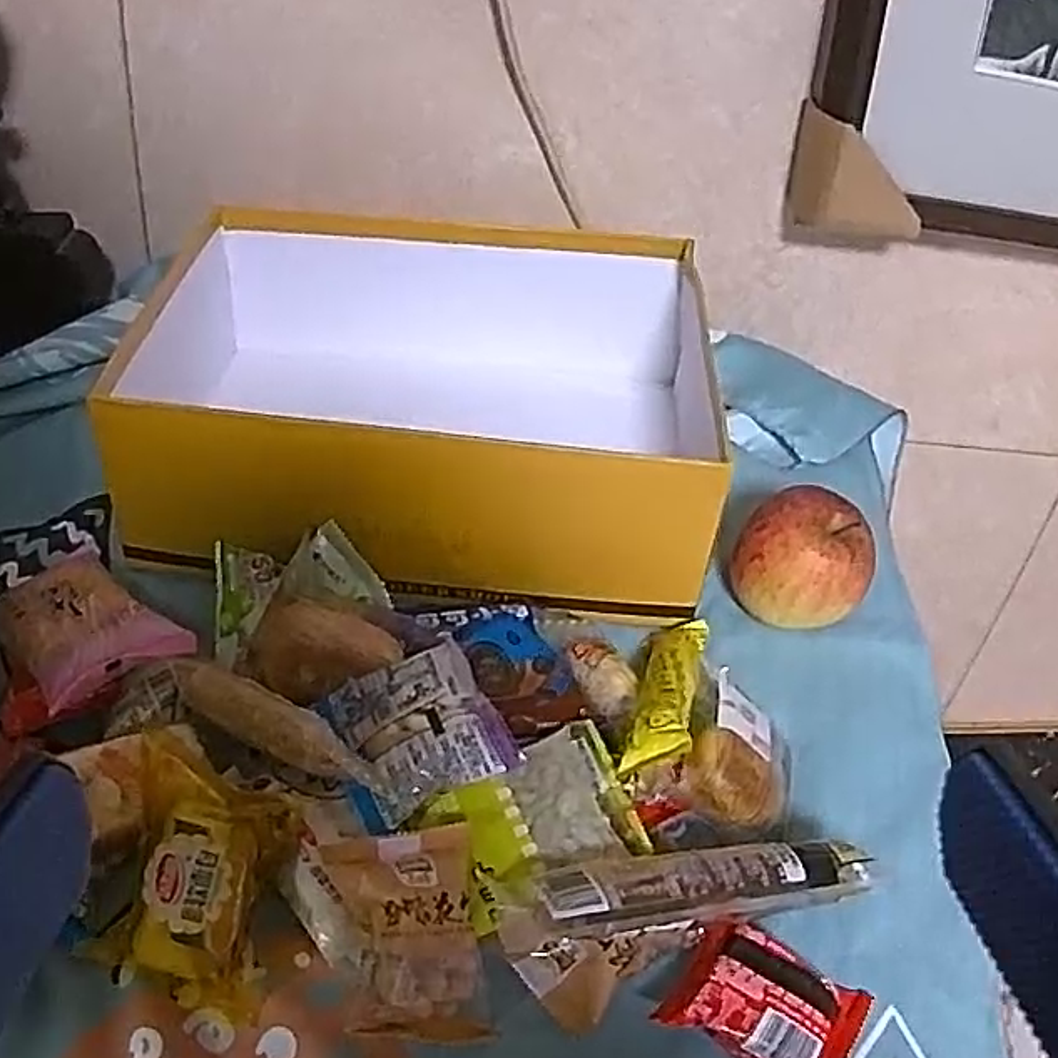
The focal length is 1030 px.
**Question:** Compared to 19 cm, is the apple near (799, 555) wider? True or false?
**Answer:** false

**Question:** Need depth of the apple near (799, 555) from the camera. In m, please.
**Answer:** Somewhere near 0.518 m.

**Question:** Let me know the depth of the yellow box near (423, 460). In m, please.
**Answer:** The camera is 0.489 m from the yellow box near (423, 460).

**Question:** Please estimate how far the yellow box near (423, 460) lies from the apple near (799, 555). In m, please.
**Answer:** Roughly 0.199 m.

